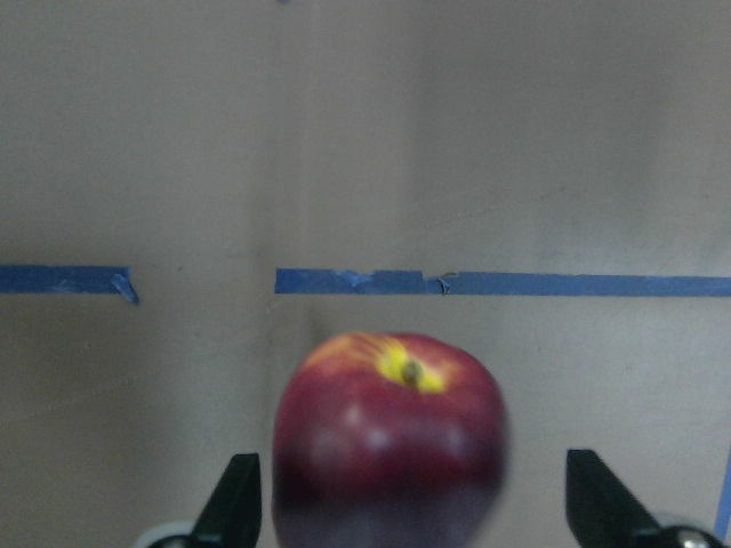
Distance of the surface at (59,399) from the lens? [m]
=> 0.191 m from the camera.
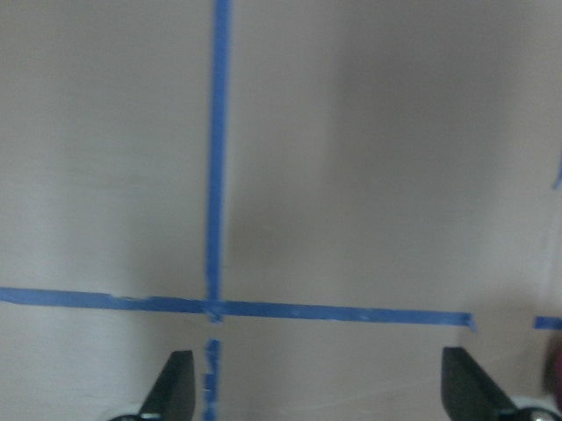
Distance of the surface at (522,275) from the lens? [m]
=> 0.302 m from the camera.
